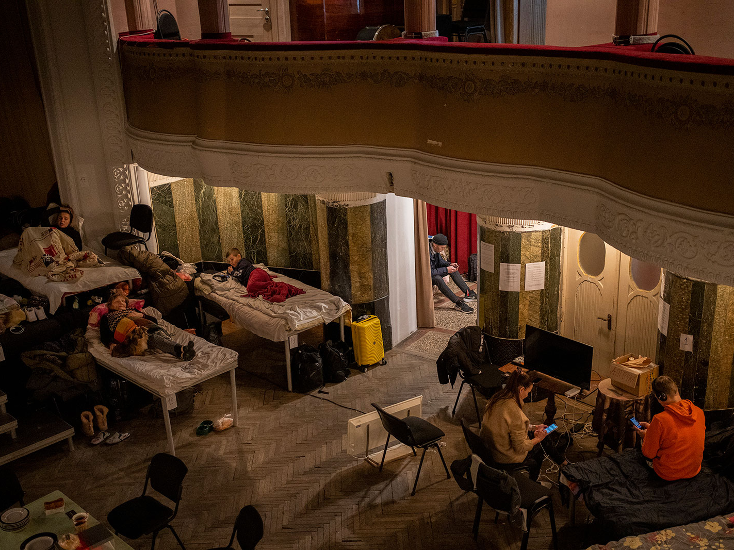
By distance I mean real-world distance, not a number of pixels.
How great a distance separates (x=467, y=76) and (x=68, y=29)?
20.4ft

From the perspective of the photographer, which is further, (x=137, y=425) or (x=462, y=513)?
(x=137, y=425)

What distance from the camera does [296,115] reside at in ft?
21.3

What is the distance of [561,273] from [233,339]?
505 centimetres

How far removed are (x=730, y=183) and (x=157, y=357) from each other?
6345 mm

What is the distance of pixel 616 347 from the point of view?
29.6 feet

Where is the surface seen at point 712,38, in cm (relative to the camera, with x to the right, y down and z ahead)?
(331, -226, 683)

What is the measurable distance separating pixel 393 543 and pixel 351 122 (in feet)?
12.9

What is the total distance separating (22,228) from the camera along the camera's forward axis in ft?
33.7

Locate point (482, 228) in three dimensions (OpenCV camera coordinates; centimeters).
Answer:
(148, -60, 920)

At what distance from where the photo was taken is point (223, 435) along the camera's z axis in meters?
8.61

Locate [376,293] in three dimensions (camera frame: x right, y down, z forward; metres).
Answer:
(0.13, 0.26, 10.22)

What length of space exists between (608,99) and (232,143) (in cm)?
353

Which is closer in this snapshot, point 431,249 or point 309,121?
point 309,121

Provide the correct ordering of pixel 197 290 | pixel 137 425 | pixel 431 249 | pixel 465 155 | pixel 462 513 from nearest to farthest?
pixel 465 155, pixel 462 513, pixel 137 425, pixel 197 290, pixel 431 249

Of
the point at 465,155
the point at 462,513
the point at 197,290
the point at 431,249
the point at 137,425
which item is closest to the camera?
the point at 465,155

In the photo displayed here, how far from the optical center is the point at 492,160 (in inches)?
222

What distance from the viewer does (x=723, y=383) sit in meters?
7.65

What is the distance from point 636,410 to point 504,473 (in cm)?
246

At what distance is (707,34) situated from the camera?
22.5ft

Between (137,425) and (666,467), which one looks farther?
(137,425)

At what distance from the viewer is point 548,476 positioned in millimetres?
7677

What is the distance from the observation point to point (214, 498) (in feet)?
24.5
